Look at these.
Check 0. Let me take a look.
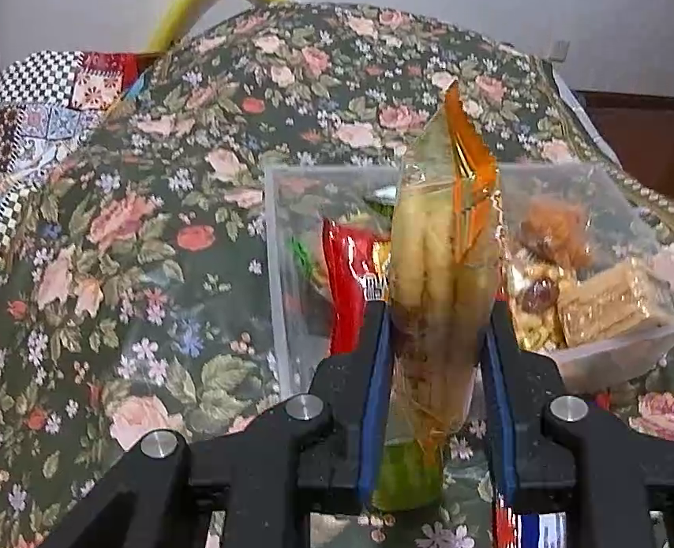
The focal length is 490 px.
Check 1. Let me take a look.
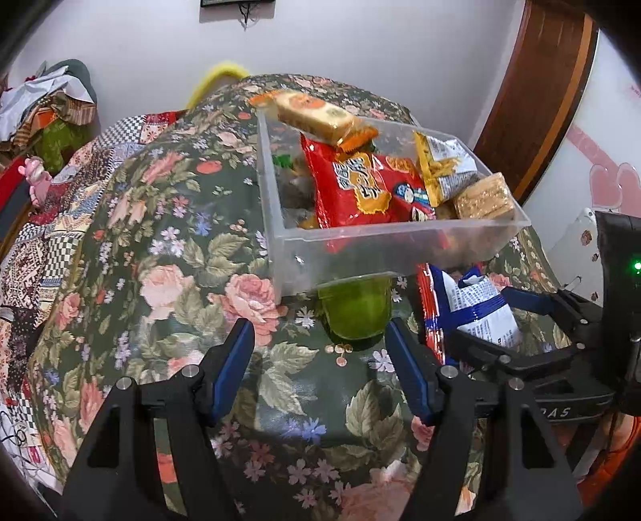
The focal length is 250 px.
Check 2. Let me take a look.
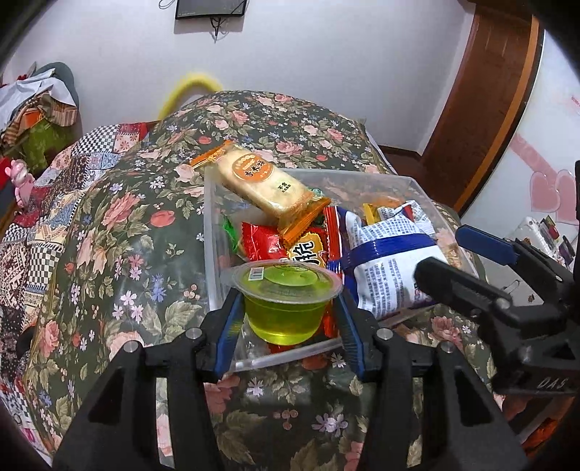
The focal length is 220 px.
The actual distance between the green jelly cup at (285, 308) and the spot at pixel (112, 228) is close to 236 millimeters.
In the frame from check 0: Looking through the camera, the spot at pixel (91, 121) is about 866 millimeters away.
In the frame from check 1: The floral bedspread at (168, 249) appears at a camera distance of 178 millimeters.
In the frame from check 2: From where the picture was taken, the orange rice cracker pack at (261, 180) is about 157 millimeters away.
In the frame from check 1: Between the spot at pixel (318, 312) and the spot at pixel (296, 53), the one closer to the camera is the spot at pixel (318, 312).
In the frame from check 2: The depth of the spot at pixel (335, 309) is 105 millimeters.
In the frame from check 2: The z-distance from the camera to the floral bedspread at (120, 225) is 204 millimeters.
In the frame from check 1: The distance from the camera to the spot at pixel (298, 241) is 119 millimeters.
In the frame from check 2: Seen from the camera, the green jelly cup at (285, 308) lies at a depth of 98 millimeters.
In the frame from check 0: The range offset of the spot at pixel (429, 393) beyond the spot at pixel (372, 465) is 42 millimeters.
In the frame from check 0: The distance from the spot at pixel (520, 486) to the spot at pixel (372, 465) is 24 millimeters.
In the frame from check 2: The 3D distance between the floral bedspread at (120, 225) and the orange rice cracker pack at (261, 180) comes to 186 millimeters.
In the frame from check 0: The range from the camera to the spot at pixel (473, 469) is 253 millimeters.
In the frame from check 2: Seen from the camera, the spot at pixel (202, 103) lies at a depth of 528 millimeters.
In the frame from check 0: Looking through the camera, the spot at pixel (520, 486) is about 65 millimeters away.
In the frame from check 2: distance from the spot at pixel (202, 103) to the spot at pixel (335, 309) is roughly 656 millimeters
